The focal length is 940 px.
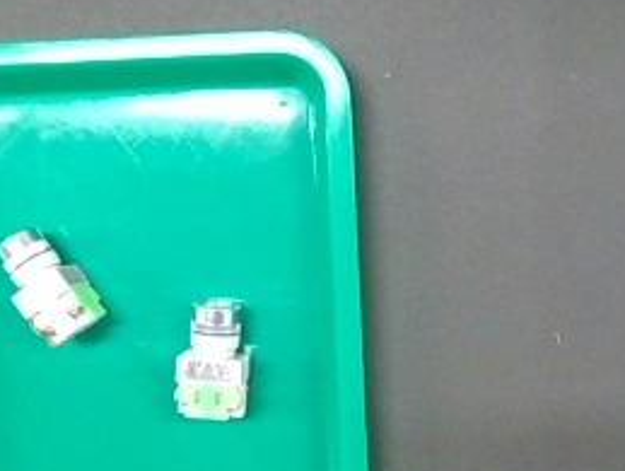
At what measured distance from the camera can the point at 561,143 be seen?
523 mm

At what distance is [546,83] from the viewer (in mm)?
522

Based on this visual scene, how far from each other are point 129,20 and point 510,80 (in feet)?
0.701

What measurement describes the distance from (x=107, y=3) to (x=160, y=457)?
0.851 ft

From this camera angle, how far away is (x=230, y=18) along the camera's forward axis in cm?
54.0

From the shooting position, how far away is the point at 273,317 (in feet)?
1.786

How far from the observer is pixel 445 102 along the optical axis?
0.529 meters

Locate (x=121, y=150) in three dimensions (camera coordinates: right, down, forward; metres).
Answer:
(-0.107, -0.046, 0.551)

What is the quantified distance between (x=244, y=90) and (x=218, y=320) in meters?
0.129

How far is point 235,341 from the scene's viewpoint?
1.723ft

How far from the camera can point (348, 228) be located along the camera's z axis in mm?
508

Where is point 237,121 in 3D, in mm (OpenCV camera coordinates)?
(-41, -62, 542)

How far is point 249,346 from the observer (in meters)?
0.546

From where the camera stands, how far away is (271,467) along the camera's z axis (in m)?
0.547

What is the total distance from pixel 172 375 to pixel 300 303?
0.087 metres

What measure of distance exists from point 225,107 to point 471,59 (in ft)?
0.458

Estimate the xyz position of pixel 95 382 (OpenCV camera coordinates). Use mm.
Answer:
(-127, 88, 558)

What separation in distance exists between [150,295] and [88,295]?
0.118 feet
